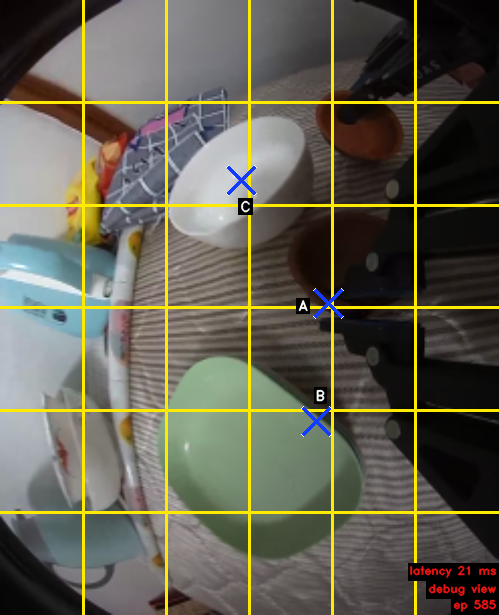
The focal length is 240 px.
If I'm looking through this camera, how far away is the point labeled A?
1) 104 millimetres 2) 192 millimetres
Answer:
1)
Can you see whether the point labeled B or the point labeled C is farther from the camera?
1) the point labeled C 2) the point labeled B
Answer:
1)
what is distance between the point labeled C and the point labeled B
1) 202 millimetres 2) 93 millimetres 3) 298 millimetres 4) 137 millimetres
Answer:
1)
